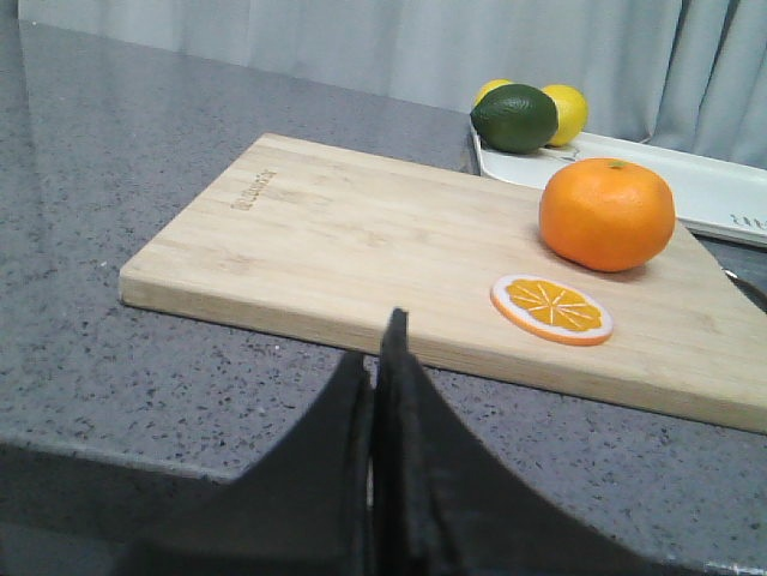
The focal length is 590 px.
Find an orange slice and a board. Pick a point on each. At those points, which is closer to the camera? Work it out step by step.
Orange slice: pixel (544, 306), depth ≈ 28.0 cm
Board: pixel (313, 239), depth ≈ 30.9 cm
Comparison: 28.0 < 30.9
Closer to the camera: orange slice
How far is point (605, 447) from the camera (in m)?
0.230
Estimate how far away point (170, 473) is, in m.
0.185
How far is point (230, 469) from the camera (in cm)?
18.7
